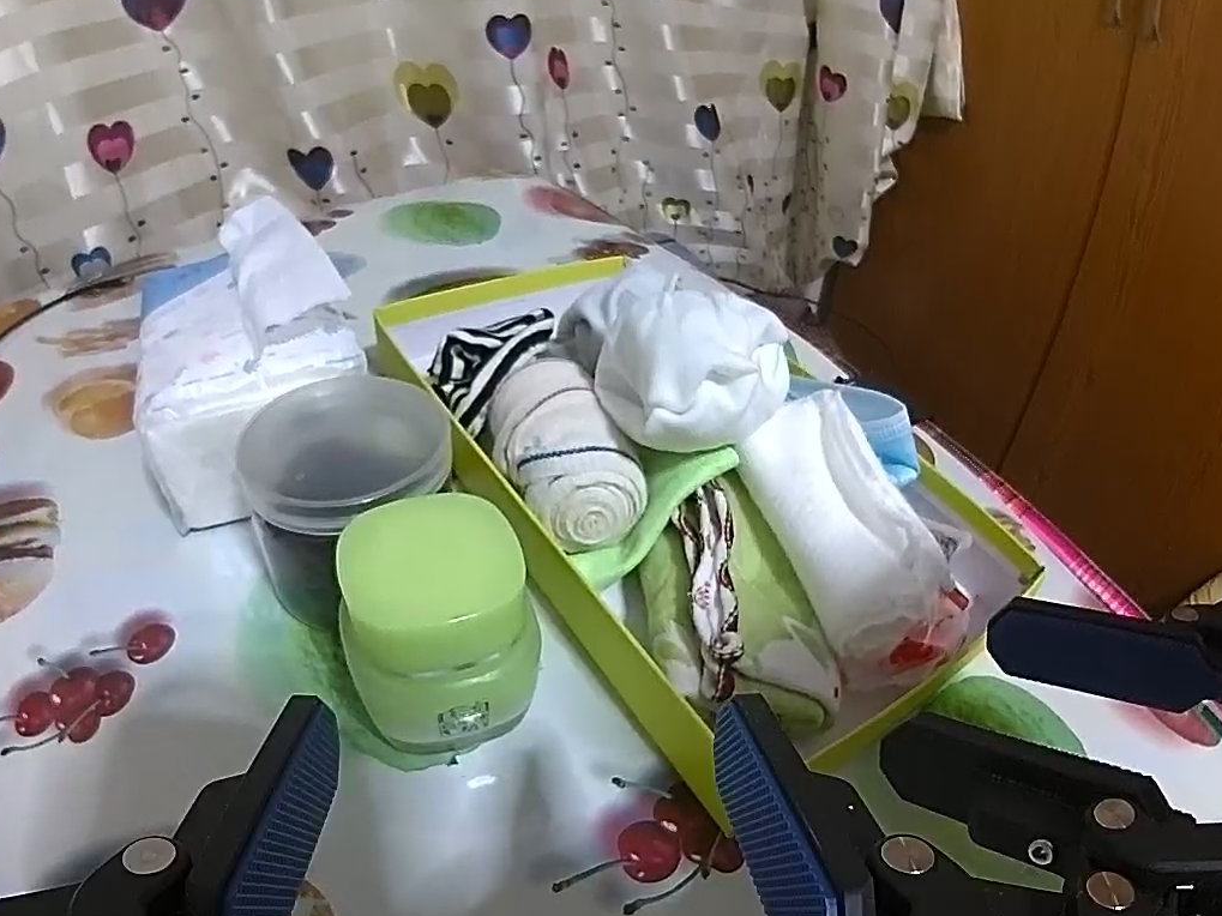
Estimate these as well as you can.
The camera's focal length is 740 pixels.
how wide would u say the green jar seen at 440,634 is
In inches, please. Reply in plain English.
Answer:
In reality, the green jar seen at 440,634 is 1.9 in wide.
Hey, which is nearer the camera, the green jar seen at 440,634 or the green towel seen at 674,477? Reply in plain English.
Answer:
The green jar seen at 440,634 and the green towel seen at 674,477 differ in depth, and the closer of them is the green jar.
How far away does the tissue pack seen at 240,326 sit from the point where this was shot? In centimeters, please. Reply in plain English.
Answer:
In camera coordinates, the tissue pack seen at 240,326 has a depth of 25.5 cm.
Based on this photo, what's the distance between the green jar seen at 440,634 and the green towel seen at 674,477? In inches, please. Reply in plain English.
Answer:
The estimated distance from the green towel seen at 674,477 to the green jar seen at 440,634 is 4.1 in.
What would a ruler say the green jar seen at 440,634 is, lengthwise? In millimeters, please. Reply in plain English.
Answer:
In real life, the green jar seen at 440,634 is about 72 mm long.
